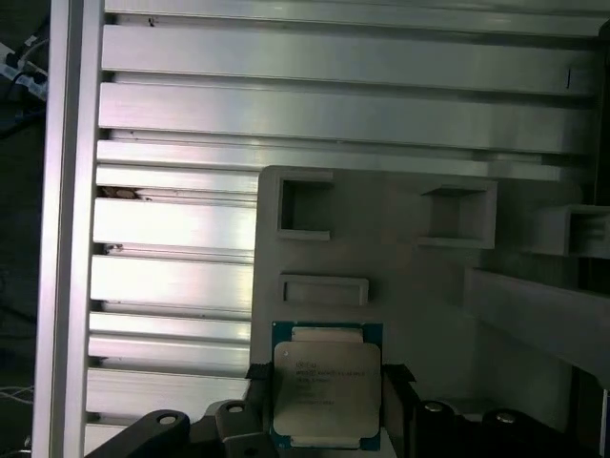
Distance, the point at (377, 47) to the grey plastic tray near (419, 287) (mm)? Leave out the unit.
165
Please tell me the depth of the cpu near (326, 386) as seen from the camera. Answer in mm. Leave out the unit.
145
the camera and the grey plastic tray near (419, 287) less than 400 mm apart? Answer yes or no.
Yes
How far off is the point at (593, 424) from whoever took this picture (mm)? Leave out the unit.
242
